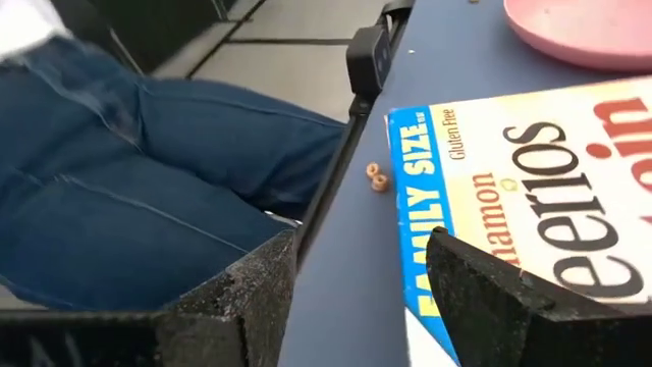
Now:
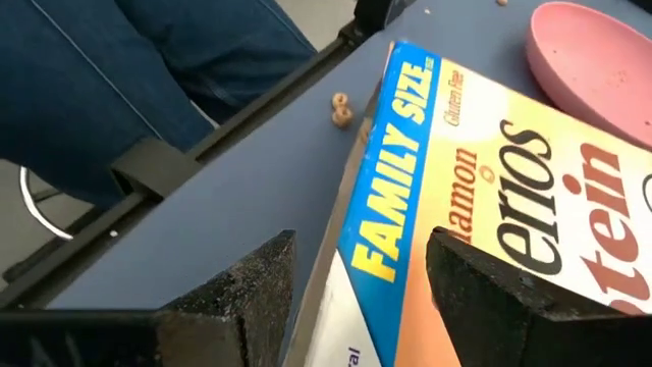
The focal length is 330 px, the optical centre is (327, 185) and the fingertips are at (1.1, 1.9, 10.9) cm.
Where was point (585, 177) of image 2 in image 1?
[611, 137]
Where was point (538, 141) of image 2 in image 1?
[546, 128]
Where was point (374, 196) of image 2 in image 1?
[418, 252]
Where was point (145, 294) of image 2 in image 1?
out of view
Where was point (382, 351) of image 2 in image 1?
out of view
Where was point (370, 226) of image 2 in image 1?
[425, 279]
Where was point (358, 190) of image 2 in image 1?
[403, 253]
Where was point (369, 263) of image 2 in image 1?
[434, 308]
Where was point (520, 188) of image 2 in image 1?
[545, 181]
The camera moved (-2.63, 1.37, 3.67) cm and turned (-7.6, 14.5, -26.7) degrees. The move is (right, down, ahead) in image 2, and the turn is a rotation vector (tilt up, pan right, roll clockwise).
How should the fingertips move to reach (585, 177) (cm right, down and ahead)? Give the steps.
Match in image 1: (611, 137)
Lens distortion: small
Without the rotation = (611, 137) rotated by (7.6, -14.5, 26.7) degrees = (494, 200)
Disparity in x = 494 − 585 = -91 px
Pixels from centre = 494 − 327 = 167 px
Depth = (focal length × move right − pixels from centre × move ahead) / disparity = (330 × (-2.63) − 167 × 3.67) / (-91) = (-867.9 − 612.89) / (-91) = -1480.79 / (-91) = 16.3 cm
Right of the camera ≈ 12.9 cm
Down from the camera ≈ -0.4 cm
From the fingertips = (right, down, depth) − fingertips = (12.9, -0.4, 16.3) − (1.1, 1.9, 10.9) = (11.8, -2.3, 5.4) cm
If I closed now, would that point be between the fingertips? no
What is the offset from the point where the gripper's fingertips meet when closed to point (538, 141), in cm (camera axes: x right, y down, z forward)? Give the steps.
Match in image 1: (546, 128)
Lens distortion: small
Without the rotation = (546, 128) rotated by (7.6, -14.5, 26.7) degrees = (456, 169)
Disparity in x = 456 − 538 = -82 px
Pixels from centre = 456 − 327 = 129 px
Depth = (focal length × move right − pixels from centre × move ahead) / disparity = (330 × (-2.63) − 129 × 3.67) / (-82) = (-867.9 − 473.43) / (-82) = -1341.33 / (-82) = 16.4 cm
Right of the camera ≈ 10.7 cm
Down from the camera ≈ -2.2 cm
From the fingertips = (right, down, depth) − fingertips = (10.7, -2.2, 16.4) − (1.1, 1.9, 10.9) = (9.6, -4.1, 5.5) cm
If I closed now, would that point be between the fingertips? no
